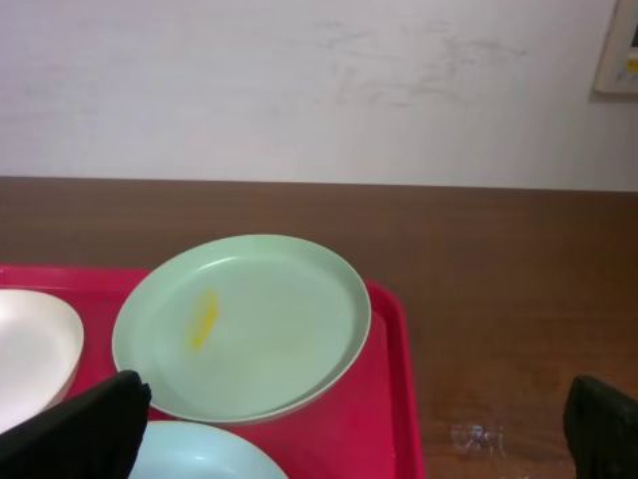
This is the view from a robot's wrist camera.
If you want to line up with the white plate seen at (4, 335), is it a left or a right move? left
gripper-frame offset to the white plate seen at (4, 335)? 267 millimetres left, 135 millimetres down, 194 millimetres forward
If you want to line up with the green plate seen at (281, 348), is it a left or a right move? left
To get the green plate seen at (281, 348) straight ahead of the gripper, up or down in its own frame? down
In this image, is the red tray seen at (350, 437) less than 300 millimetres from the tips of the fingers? yes
